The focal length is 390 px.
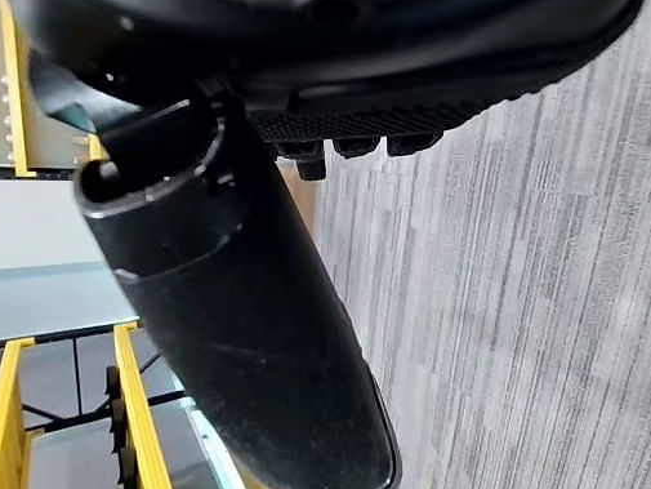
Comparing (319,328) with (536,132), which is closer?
(319,328)

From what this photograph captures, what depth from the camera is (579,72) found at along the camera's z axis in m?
0.588

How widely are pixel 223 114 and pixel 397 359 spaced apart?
99.1 cm

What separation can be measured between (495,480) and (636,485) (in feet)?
0.836

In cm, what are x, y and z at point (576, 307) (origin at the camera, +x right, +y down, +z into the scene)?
(38.8, 9.7, 62.5)

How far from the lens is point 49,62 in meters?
0.053

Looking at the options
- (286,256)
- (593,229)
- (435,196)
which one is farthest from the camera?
(435,196)

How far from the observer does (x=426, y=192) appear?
2.828 ft

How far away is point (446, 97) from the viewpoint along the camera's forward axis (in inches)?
2.70

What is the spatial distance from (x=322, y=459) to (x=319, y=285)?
39 millimetres

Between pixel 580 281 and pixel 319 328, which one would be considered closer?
pixel 319 328

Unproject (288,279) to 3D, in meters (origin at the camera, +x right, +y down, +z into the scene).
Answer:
(-0.007, 0.006, 0.070)

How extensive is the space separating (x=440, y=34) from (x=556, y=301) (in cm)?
70.7

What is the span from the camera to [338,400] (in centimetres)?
8.0

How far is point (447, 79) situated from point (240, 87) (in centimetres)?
3.2

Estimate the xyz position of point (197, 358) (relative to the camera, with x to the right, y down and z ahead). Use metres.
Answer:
(-0.023, 0.020, 0.069)

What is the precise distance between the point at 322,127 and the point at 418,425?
3.280 ft

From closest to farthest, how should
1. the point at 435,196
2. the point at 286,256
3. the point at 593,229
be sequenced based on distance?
the point at 286,256, the point at 593,229, the point at 435,196

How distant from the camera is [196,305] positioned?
0.212 ft

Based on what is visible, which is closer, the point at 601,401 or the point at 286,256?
the point at 286,256

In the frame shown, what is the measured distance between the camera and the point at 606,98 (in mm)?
561

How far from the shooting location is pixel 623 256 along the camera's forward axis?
22.31 inches

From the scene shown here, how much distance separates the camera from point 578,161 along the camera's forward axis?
1.979ft
